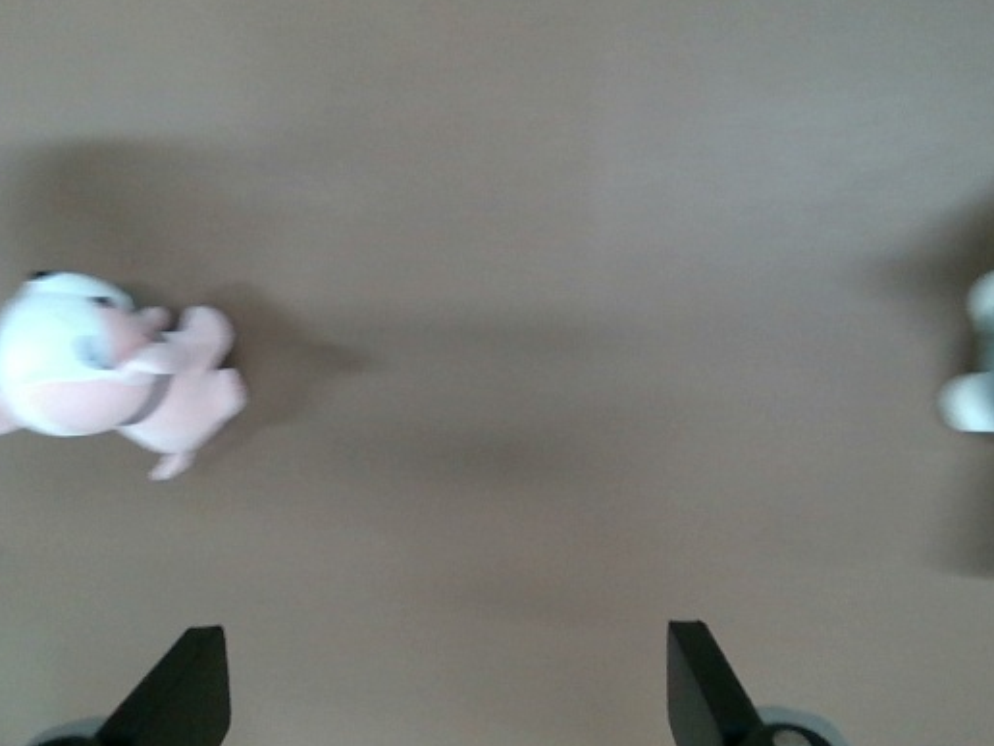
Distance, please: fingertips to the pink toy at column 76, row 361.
That's about 415 mm.
